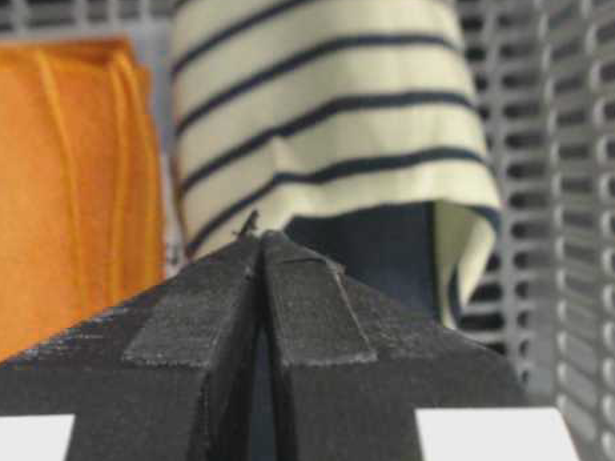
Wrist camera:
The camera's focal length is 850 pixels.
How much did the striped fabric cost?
Can't tell from the photo

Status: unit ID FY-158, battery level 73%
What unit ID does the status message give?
The unit ID is FY-158.

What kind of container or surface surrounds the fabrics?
A grey perforated plastic basket

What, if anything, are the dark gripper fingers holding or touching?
The fingers are closed together at the edge of the striped fabric and seem to be touching or pinching it.

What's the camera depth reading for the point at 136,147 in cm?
30.1 centimeters

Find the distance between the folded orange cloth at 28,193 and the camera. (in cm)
29.2 centimeters

